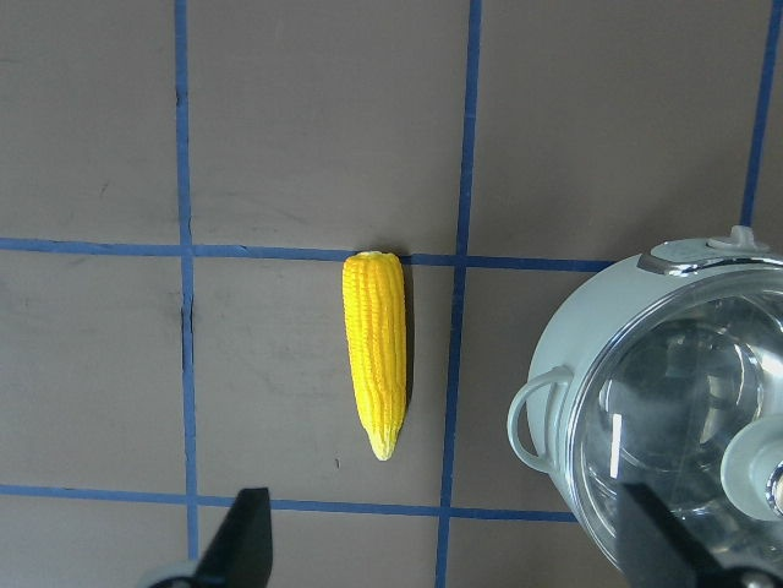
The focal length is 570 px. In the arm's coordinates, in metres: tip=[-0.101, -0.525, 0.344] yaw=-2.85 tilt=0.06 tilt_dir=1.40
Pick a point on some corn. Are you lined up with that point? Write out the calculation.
Corn: pixel (373, 294)
Going straight down, the gripper lands at: (419, 298)
Offset right in the image ≈ -0.038 m
Offset up in the image ≈ 0.010 m
Image right, in the arm's axes = (cos(yaw), sin(yaw)) = (cos(-2.85), sin(-2.85)) = (-0.958, -0.287)
Image up, in the arm's axes = (-sin(yaw), cos(yaw)) = (0.287, -0.958)
Move = offset right × image right + offset up × image up = -0.038 × (-0.958, -0.287) + 0.010 × (0.287, -0.958) = (0.039, 0.001) m
Target = tip + move = (-0.101, -0.525) + (0.039, 0.001) = (-0.062, -0.524) m
Length of the move = √(0.039² + 0.001²) = 0.039 m
Lined up (within 0.02 m)? 0.039 ≥ 0.02, so no
